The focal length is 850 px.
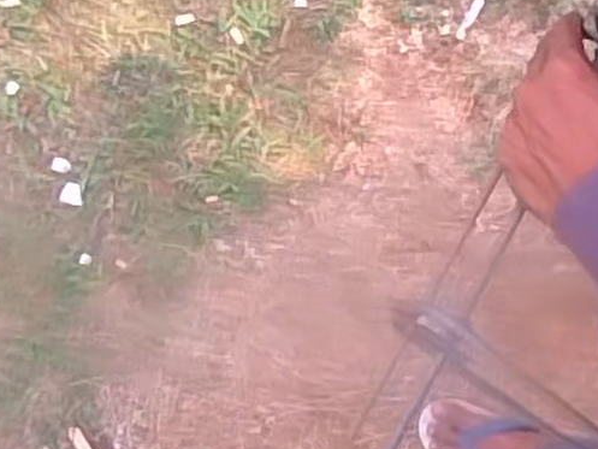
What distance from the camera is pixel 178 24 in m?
1.37

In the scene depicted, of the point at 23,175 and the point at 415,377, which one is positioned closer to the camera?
the point at 415,377

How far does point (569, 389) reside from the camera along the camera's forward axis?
1171 mm

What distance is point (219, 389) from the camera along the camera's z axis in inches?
47.87

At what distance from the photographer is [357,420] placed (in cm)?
118.3

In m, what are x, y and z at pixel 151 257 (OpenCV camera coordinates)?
(-0.219, 0.048, 1.269)

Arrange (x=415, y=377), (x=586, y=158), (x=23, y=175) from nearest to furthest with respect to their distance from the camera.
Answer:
(x=586, y=158) → (x=415, y=377) → (x=23, y=175)

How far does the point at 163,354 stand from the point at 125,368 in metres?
0.06

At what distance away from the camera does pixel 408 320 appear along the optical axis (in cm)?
120.2

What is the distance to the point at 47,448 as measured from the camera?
1225 millimetres

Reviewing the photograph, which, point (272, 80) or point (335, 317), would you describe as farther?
point (272, 80)

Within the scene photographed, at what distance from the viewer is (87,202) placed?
4.249 ft

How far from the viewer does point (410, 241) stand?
1222mm

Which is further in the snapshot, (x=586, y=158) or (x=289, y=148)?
(x=289, y=148)

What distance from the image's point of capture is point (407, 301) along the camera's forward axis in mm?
1203

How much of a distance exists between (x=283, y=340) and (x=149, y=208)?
0.937 ft

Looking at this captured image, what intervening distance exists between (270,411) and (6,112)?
0.62 meters

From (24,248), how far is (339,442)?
55.1 cm

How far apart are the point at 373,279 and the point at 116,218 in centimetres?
39.9

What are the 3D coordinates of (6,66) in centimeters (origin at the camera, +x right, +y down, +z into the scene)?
(-46.2, -25.0, 135.4)

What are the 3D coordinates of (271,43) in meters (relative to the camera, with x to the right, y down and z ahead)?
(-0.044, -0.289, 1.351)

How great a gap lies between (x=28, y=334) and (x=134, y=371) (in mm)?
169

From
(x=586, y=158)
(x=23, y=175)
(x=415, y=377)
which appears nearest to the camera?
(x=586, y=158)
